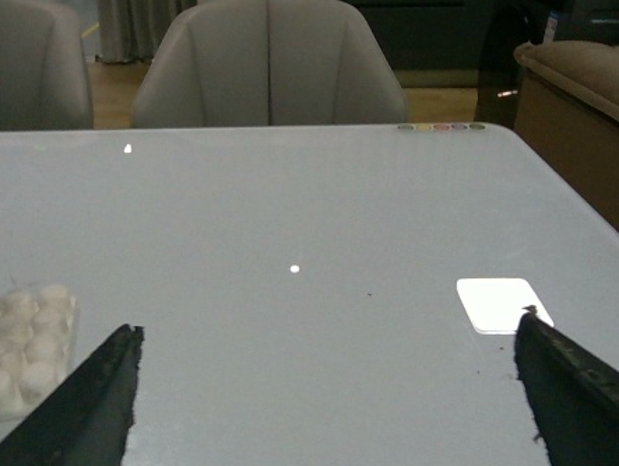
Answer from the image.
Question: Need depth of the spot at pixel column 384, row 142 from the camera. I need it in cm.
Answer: 85.0 centimetres.

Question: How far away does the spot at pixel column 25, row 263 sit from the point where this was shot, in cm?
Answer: 55.5 centimetres.

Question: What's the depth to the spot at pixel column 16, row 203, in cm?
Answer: 66.0 centimetres.

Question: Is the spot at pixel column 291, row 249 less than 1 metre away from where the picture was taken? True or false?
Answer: True.

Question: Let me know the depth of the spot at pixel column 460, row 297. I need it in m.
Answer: 0.543 metres.

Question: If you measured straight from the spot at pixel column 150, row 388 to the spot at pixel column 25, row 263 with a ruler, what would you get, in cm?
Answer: 23.0 centimetres.

